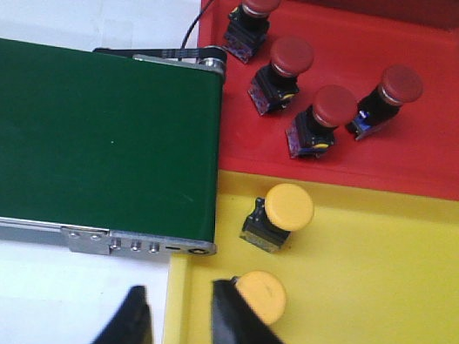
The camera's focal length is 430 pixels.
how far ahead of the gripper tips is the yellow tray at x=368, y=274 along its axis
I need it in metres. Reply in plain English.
The forward distance from the fingertips along the tool axis to the yellow tray at x=368, y=274 is 0.246 metres.
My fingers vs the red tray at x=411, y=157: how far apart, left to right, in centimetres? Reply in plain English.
The side-to-side move that centers the gripper on the red tray at x=411, y=157 is 23.3 centimetres to the right.
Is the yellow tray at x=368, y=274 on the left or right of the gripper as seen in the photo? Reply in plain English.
Relative to my fingers, the yellow tray at x=368, y=274 is on my right.
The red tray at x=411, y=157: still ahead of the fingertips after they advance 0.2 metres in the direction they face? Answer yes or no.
Yes.
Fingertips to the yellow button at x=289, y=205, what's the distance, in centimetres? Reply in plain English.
Straight-line range from the fingertips to the yellow button at x=289, y=205: 22.3 centimetres.
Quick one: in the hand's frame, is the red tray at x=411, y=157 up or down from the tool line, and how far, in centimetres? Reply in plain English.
In the gripper's own frame, the vertical correction needed to align with the red tray at x=411, y=157 is 4.4 centimetres down.
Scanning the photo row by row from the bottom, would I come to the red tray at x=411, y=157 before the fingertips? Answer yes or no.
No.
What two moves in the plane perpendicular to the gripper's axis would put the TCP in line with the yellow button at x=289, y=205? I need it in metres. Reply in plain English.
To center the yellow button at x=289, y=205 on the tool axis, the gripper moves 0.080 metres to the right and 0.047 metres down.
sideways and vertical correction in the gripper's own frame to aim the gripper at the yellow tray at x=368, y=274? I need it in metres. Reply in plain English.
To line the gripper up with the yellow tray at x=368, y=274 in its own frame, it should move 0.168 metres to the right and 0.131 metres down.
